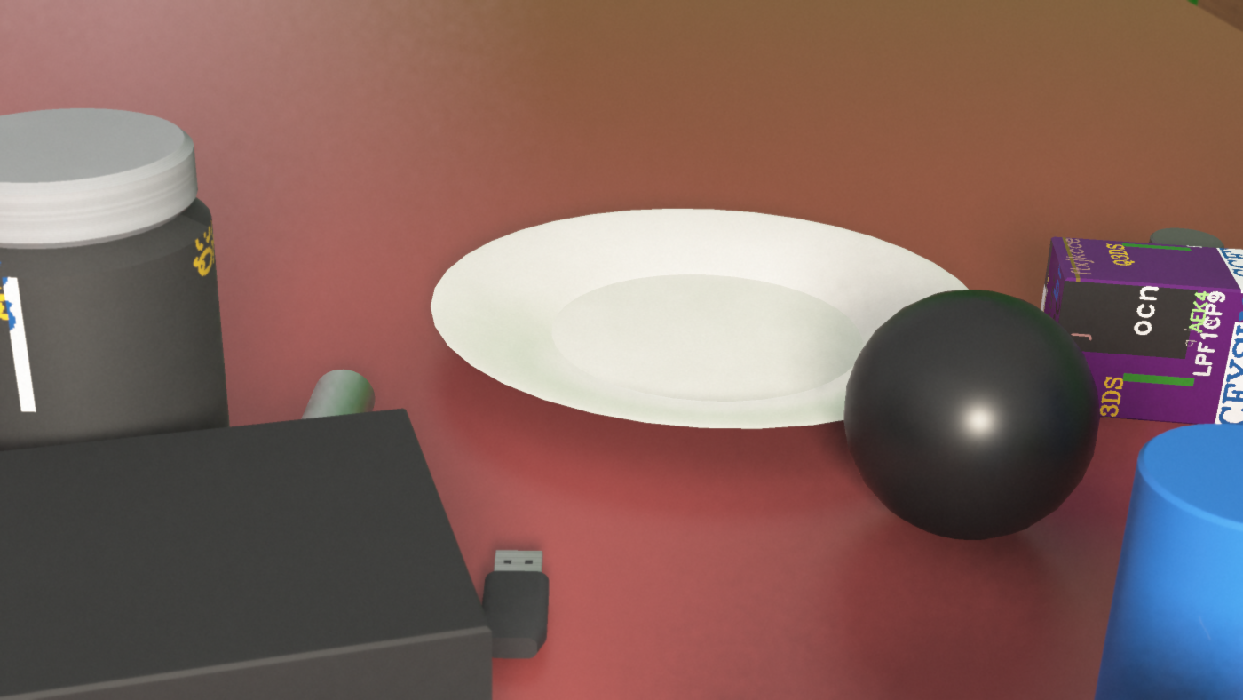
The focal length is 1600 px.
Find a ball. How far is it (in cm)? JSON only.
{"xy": [971, 414], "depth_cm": 39.2}
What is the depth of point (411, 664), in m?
0.289
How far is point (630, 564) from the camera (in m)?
0.415
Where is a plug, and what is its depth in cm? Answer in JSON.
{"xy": [517, 604], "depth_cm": 38.3}
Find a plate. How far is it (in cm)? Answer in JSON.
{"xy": [680, 314], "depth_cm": 55.4}
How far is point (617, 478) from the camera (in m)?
0.456
